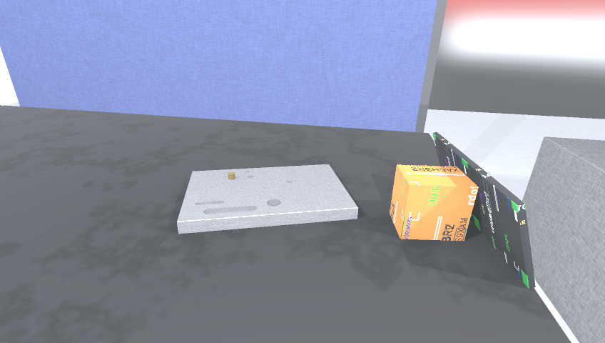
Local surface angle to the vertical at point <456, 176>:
90°
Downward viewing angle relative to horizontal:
24°
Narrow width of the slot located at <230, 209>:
1.0 centimeters
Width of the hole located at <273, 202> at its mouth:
1.5 centimeters
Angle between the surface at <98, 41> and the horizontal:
90°
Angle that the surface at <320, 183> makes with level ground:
0°
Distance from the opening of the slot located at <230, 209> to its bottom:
0.4 centimeters
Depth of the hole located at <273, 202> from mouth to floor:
0.7 centimeters
